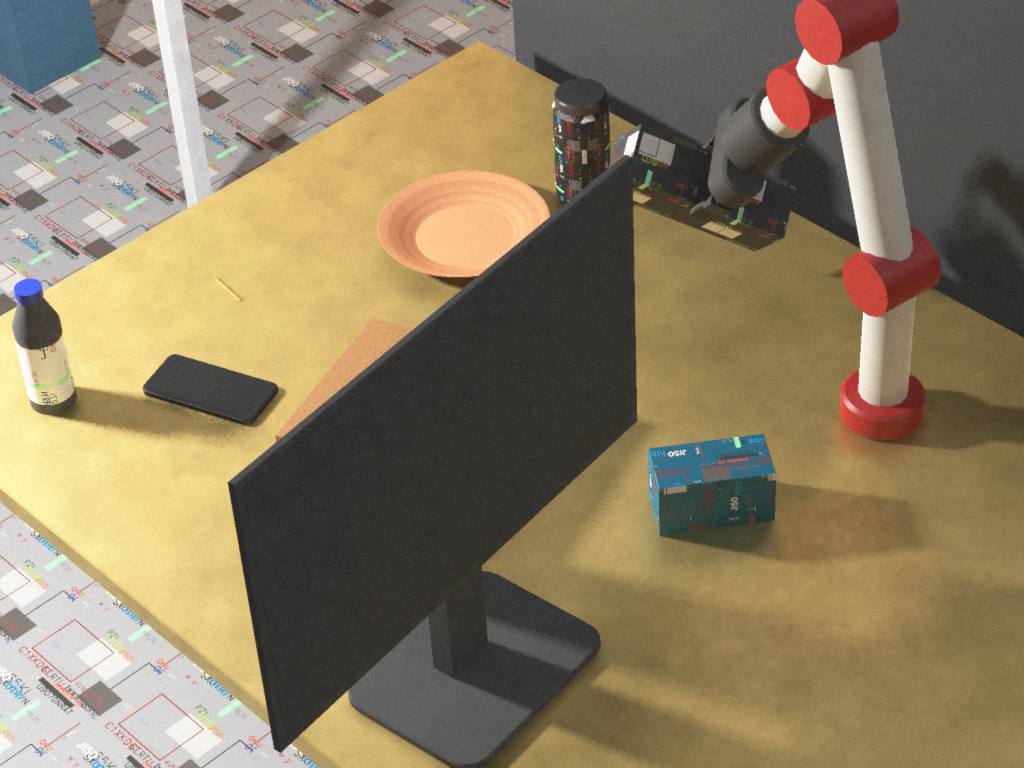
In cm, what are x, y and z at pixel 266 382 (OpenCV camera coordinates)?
(-27.6, -0.2, 274.2)

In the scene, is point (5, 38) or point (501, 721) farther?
point (5, 38)

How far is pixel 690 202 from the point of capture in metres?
2.728

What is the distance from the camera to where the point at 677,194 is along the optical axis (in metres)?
2.721

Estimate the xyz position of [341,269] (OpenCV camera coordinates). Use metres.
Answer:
(-0.202, -0.136, 2.900)

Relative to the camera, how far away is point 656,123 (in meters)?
3.180

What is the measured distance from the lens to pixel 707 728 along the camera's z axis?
7.698 feet

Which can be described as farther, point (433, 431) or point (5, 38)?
point (5, 38)

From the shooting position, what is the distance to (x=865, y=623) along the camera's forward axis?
95.97 inches

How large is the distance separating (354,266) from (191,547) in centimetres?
48.4

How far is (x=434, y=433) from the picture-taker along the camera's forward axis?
2.165m

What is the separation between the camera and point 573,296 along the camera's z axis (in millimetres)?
2268

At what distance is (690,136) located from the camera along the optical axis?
3.140 meters

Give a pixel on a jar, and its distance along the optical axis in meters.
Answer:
(580, 135), 2.889 meters

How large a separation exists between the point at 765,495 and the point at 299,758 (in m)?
1.206

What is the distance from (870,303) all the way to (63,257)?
2.221 m

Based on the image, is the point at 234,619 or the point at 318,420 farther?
the point at 234,619

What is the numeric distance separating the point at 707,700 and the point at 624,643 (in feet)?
0.361

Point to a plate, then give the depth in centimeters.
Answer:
[459,221], 295.2 centimeters
